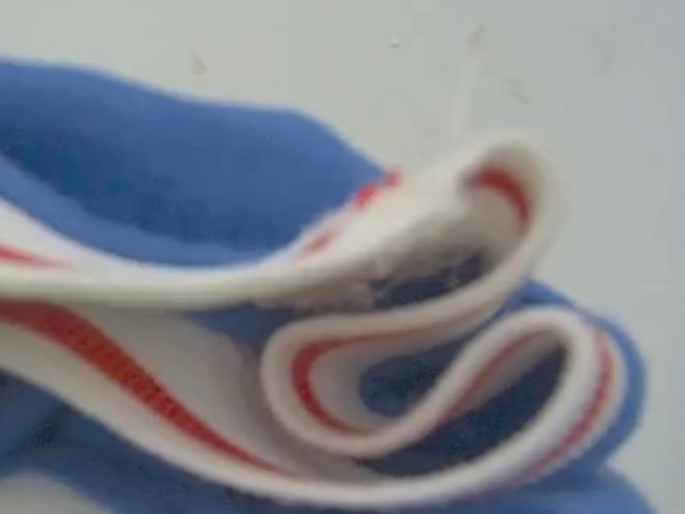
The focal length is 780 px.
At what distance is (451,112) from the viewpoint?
1.771 feet

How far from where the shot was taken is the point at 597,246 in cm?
60.8

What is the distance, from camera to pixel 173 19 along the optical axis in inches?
18.00

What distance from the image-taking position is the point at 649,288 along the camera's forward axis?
63.4 centimetres

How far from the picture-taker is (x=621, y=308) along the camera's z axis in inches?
24.58

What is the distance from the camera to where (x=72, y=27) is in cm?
43.4

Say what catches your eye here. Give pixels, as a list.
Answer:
- garment (117,152)

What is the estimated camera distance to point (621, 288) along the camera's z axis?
62.4 cm

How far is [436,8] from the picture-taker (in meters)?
0.52
